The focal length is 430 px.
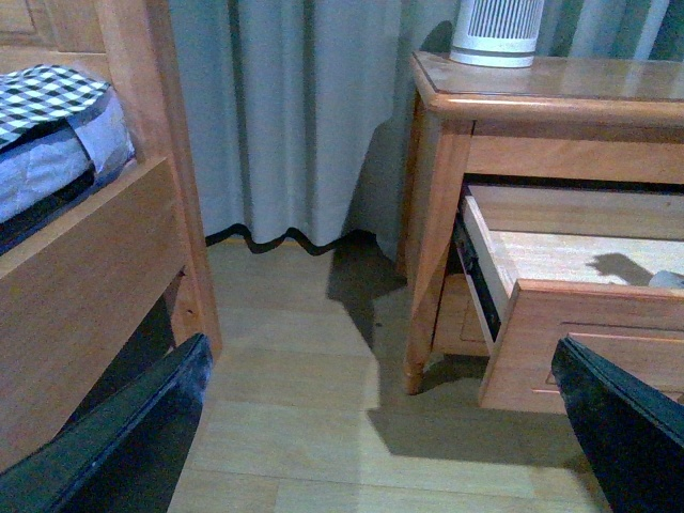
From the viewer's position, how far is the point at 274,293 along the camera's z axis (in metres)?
0.963

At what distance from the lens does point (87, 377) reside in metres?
0.407

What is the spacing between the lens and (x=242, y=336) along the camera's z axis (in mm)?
833

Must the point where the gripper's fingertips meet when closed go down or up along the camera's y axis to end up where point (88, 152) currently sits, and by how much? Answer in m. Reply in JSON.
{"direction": "up", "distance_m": 0.129}

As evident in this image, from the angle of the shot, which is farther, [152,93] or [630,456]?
[152,93]

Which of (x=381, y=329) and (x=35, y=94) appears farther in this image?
(x=381, y=329)

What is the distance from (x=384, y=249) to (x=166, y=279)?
2.047ft

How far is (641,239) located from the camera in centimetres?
51.6

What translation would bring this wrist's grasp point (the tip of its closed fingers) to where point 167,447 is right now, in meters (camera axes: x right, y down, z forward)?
(-0.042, 0.014, -0.020)

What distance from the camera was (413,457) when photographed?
0.620m

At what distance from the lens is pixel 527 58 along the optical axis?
63.5 centimetres

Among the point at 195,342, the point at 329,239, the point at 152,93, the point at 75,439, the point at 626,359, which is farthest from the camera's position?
the point at 329,239

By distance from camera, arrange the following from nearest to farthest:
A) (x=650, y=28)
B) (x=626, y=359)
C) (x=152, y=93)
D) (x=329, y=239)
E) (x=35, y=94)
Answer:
(x=626, y=359), (x=35, y=94), (x=152, y=93), (x=650, y=28), (x=329, y=239)

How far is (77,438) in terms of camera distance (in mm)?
66

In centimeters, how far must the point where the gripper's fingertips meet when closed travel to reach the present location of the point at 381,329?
77.2

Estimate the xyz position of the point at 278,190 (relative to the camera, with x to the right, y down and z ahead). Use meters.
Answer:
(-0.150, -0.171, 1.017)

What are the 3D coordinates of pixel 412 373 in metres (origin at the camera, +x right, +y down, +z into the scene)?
(0.111, 0.175, 0.675)

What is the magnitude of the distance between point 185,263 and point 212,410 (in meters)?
0.246

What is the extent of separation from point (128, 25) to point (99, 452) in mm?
521

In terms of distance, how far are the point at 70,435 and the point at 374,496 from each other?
58.9cm

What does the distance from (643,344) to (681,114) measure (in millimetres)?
289

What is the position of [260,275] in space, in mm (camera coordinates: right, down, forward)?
(-195, 30, 1023)

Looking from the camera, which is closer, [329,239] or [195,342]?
[195,342]

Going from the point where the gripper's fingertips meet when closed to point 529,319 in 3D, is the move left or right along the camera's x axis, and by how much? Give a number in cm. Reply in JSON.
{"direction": "right", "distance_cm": 11.9}

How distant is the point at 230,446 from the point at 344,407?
0.608 feet

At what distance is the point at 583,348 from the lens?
0.093 m

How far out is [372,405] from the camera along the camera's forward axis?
2.288ft
